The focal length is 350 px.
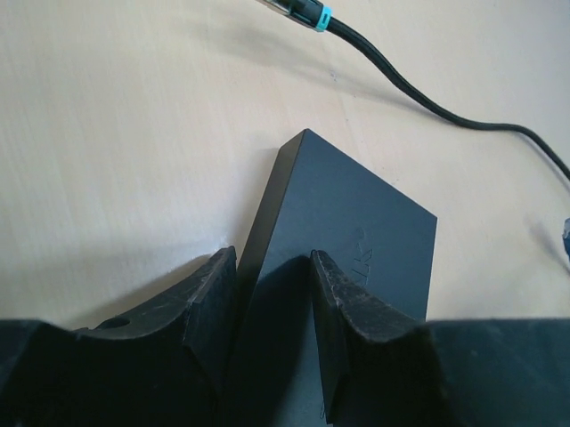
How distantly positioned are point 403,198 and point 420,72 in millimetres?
138

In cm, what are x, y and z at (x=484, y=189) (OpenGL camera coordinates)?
(15.8, 2.4, -27.9)

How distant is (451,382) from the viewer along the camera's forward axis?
0.03m

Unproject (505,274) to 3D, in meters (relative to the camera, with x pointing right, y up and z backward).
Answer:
(0.171, -0.044, -0.272)

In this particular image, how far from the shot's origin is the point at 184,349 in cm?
6.9

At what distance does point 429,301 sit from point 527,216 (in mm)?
168

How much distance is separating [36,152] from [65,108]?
0.02 metres

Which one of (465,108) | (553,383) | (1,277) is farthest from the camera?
(465,108)

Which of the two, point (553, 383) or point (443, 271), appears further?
point (443, 271)

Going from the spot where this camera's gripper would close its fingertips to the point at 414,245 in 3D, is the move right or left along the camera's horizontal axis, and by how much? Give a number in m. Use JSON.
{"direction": "right", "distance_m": 0.072}

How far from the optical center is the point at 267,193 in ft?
0.53

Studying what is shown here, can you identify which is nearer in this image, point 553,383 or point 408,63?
point 553,383

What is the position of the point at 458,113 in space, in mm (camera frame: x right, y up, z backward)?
(139, 86, -281)

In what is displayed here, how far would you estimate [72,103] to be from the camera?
5.06 inches

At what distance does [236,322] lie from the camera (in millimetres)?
128

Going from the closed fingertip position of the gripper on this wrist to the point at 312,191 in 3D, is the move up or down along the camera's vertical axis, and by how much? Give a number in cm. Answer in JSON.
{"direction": "up", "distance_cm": 2.8}

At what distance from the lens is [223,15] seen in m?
0.17

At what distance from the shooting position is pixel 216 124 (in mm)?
160

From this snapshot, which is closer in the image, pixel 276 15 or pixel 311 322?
pixel 311 322

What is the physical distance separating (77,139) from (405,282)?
0.16m

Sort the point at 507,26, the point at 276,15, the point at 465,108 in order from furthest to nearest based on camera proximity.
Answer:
the point at 507,26, the point at 465,108, the point at 276,15

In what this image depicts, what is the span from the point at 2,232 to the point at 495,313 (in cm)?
29.0

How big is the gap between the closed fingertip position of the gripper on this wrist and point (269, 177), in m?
0.04

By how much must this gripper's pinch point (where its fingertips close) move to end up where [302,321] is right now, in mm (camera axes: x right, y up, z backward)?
(12, -24, 13)

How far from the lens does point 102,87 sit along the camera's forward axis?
0.445ft

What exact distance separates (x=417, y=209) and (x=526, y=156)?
9.05 inches

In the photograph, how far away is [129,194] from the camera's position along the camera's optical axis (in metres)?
0.13
